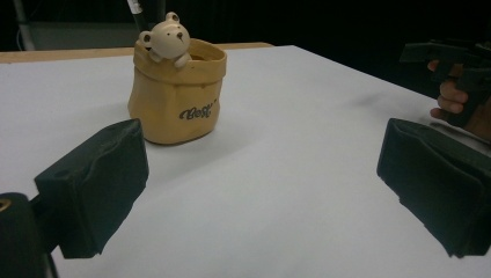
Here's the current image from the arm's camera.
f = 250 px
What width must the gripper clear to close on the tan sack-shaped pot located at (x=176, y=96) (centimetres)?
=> Approximately 7.3 cm
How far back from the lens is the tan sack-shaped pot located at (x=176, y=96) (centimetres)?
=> Approximately 20.1 cm
